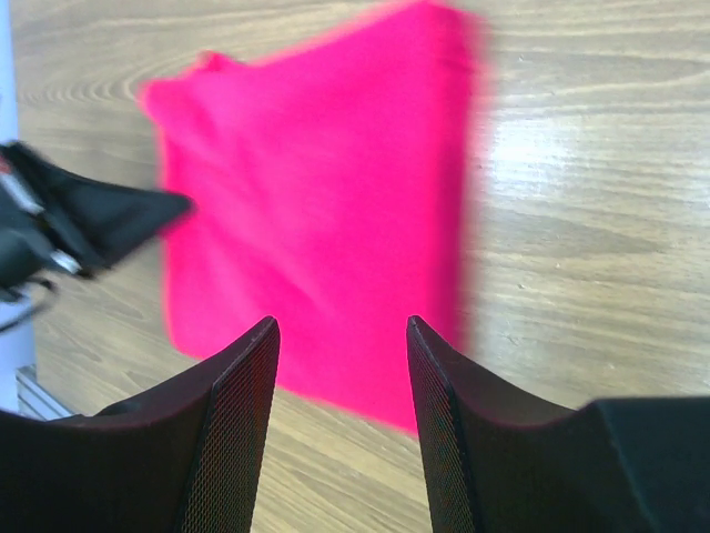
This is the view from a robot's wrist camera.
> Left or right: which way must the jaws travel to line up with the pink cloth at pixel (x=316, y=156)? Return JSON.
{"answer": "left"}
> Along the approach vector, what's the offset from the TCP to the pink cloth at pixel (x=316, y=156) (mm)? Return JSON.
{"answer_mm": 143}
